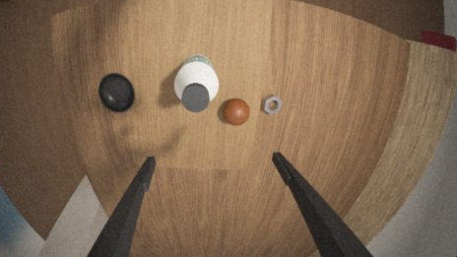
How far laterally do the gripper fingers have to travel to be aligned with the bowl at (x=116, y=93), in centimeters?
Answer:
The side-to-side move that centers the gripper on the bowl at (x=116, y=93) is 19.5 centimeters left.
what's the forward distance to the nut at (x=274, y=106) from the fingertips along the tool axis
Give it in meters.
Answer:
The approach-axis offset between the TCP and the nut at (x=274, y=106) is 0.268 meters.
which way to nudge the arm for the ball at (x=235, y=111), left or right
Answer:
The ball at (x=235, y=111) lies to the gripper's right.
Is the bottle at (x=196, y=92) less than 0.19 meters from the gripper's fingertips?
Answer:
Yep
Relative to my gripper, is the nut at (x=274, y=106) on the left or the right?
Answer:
With respect to the fingers, the nut at (x=274, y=106) is located on the right.
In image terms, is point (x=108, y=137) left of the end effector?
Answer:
Yep
